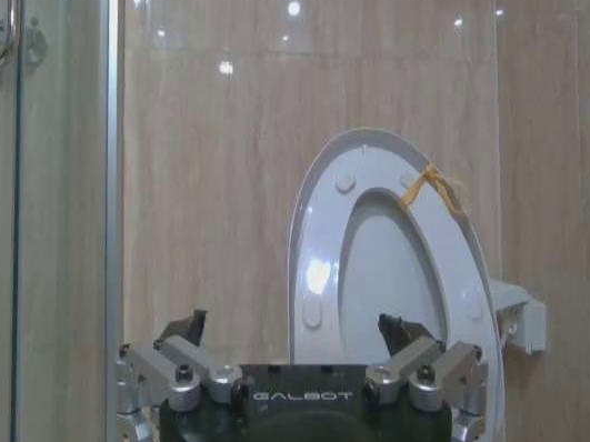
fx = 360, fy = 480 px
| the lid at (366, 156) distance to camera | 29 inches |
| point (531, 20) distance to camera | 38 inches |
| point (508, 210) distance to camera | 41 inches |
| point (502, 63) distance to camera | 41 inches |
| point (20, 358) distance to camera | 21 inches |
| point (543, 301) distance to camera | 36 inches |
